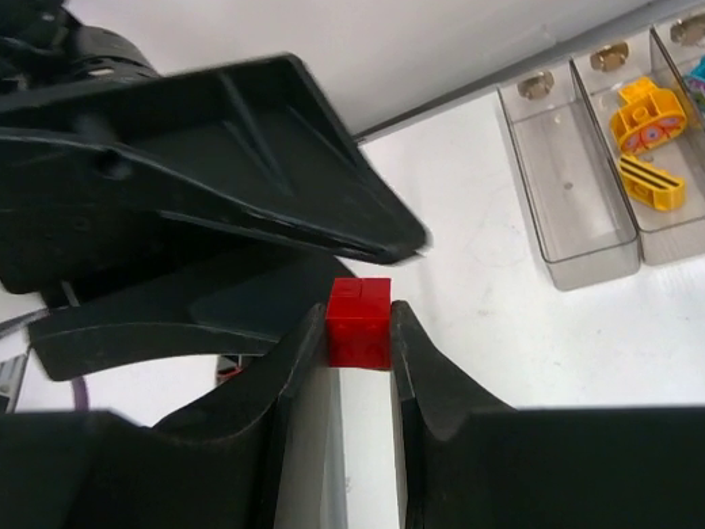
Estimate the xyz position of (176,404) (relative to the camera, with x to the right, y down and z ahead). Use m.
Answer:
(-0.207, 0.165, 0.649)

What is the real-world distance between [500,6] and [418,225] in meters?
0.615

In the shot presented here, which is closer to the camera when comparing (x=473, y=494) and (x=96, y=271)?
(x=473, y=494)

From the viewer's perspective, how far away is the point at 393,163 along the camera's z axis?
664mm

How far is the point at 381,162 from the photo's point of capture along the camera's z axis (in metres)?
0.676

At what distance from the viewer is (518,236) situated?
0.534m

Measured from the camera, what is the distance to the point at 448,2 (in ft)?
2.061

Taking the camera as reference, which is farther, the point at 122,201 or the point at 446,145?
the point at 446,145

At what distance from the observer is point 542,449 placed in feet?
0.106

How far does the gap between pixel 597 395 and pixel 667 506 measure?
452mm

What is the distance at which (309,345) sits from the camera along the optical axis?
0.361ft

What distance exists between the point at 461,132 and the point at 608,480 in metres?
0.638

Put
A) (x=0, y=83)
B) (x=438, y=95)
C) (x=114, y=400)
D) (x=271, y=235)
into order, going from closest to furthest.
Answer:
(x=271, y=235) → (x=0, y=83) → (x=114, y=400) → (x=438, y=95)

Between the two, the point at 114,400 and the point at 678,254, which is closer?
the point at 678,254

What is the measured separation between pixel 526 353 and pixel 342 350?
38.2cm

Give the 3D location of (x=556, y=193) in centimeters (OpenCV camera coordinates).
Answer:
(20.9, -7.3, 53.5)

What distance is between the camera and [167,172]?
0.453 ft

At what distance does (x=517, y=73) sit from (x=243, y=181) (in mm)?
667

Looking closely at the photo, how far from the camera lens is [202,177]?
0.141 meters

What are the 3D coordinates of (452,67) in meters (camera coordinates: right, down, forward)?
(0.136, -0.269, 0.713)

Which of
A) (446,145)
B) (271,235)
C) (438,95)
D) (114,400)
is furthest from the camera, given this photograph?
(438,95)

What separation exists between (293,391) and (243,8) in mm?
623

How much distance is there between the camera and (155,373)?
27.26 inches
